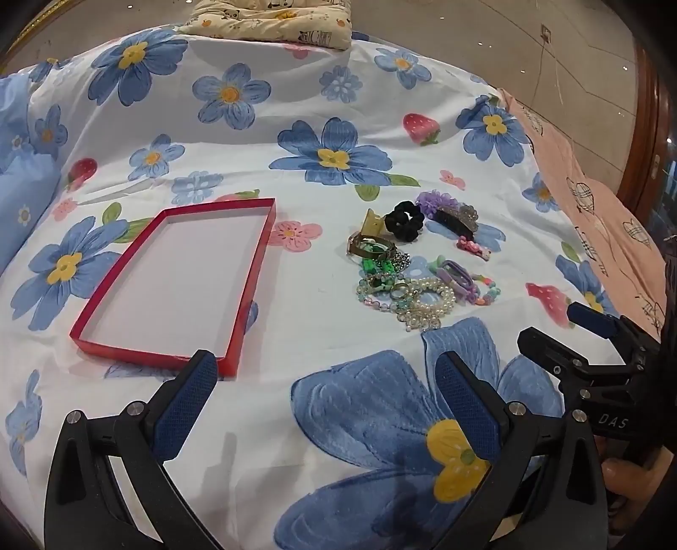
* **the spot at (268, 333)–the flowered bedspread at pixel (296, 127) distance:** 512 mm
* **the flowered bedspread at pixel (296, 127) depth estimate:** 543 mm
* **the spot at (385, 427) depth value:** 160 mm
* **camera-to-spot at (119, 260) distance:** 280 mm
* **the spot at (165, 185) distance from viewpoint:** 442 mm
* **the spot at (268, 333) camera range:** 233 mm
